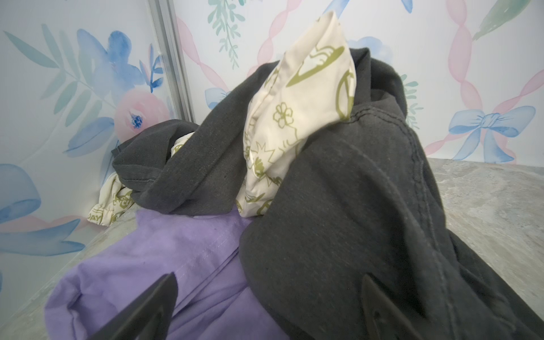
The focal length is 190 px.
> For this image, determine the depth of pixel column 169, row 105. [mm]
Seen from the camera, pixel column 169, row 105 lies at a depth of 456 mm.
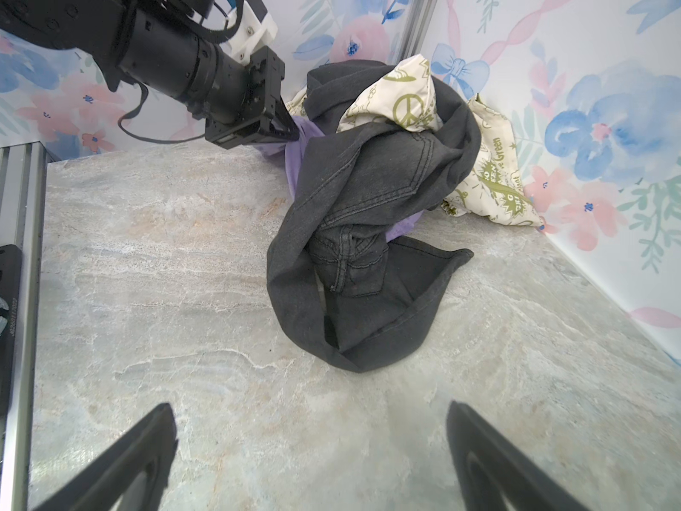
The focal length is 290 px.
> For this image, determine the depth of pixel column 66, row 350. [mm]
Seen from the camera, pixel column 66, row 350 lies at a depth of 282 mm.
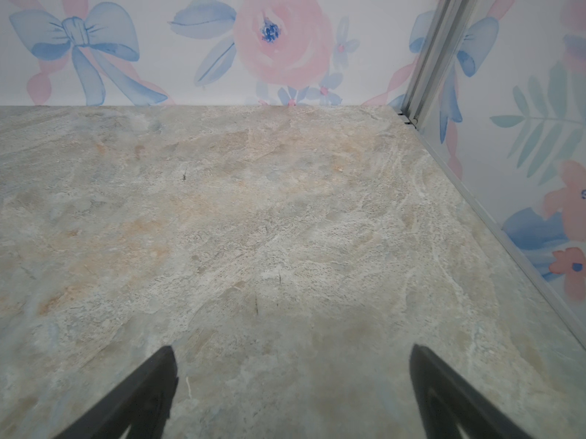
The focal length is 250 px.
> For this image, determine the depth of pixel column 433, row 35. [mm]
Seen from the camera, pixel column 433, row 35 lies at a depth of 365 mm.
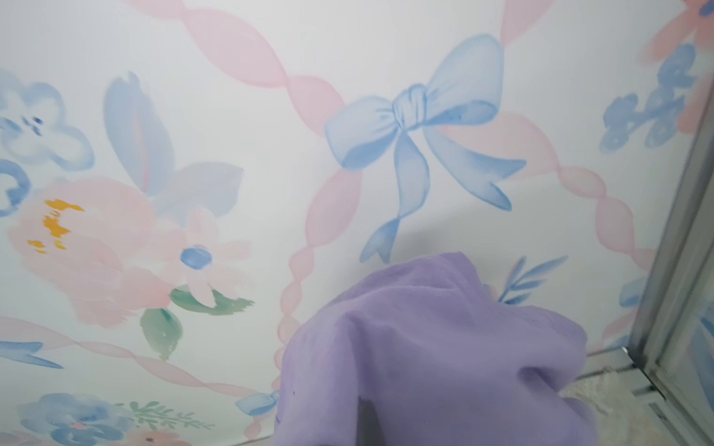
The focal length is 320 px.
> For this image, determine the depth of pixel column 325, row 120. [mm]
Seen from the camera, pixel column 325, row 120 lies at a depth of 252 mm.
